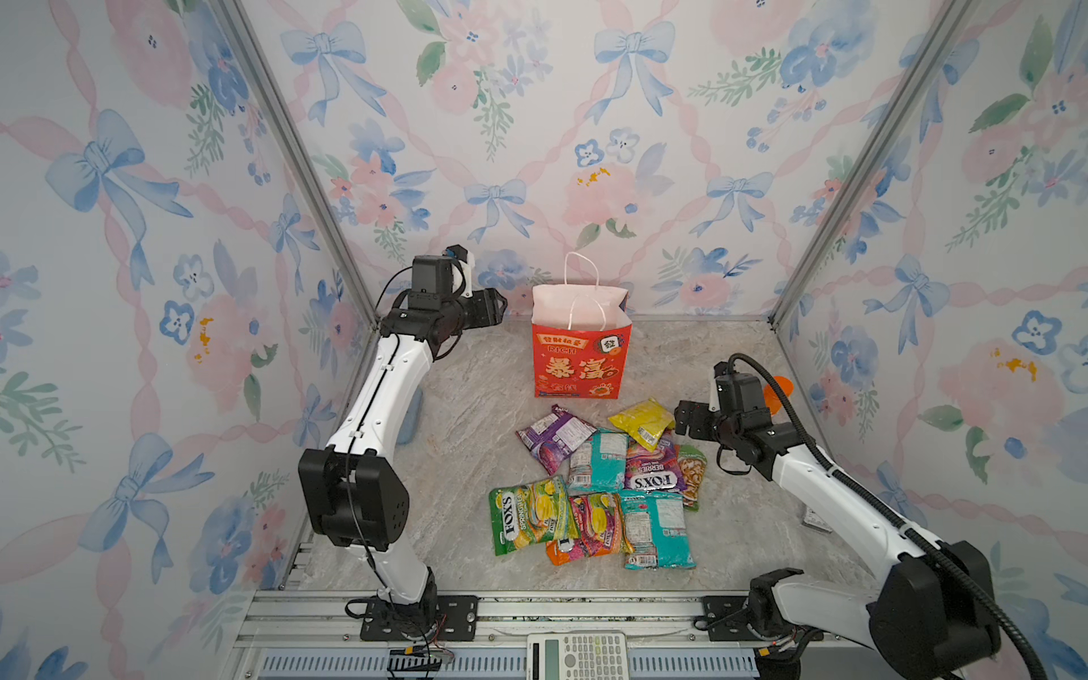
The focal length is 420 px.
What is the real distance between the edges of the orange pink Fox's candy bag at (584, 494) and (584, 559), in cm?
12.2
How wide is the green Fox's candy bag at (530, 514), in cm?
16.3
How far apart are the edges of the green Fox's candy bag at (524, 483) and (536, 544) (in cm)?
12.3
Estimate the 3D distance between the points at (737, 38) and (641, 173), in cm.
27.9
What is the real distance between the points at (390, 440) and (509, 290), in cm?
76.3
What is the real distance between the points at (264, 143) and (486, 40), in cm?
46.4
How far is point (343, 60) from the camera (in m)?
0.778
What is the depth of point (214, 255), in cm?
66.7
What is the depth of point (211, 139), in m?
0.676
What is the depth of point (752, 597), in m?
0.679
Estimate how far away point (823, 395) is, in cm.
106.8
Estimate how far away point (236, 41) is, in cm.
71.9
